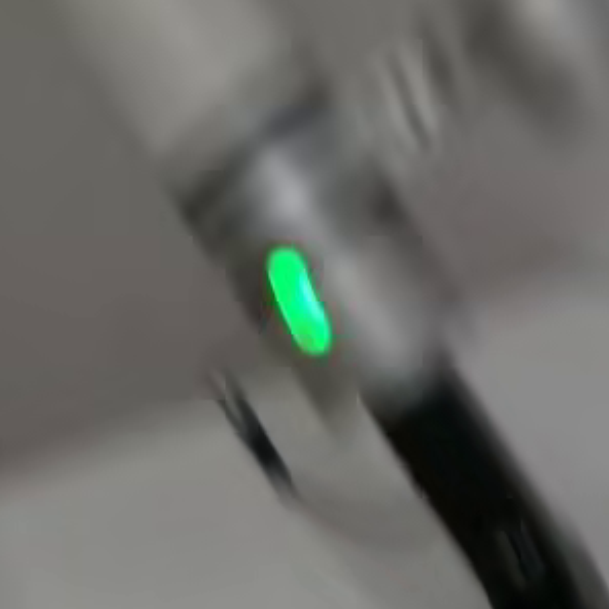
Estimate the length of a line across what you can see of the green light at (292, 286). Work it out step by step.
Real size ≈ 3.3 cm
Edge pixels: (276, 246), (319, 355)
Apparent size = √((319 - 276)² + (355 - 246)²) = 117 px
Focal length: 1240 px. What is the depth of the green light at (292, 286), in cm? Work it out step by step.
Depth = focal length × real size / apparent size = 1240 × 3.3 / 117 = 35.0 cm
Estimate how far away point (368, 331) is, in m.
0.345
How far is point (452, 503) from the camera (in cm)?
36.5
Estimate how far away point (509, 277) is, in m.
0.952
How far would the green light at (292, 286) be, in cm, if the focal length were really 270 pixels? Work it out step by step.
Depth = focal length × real size / apparent size = 270 × 3.3 / 117 = 7.6 cm
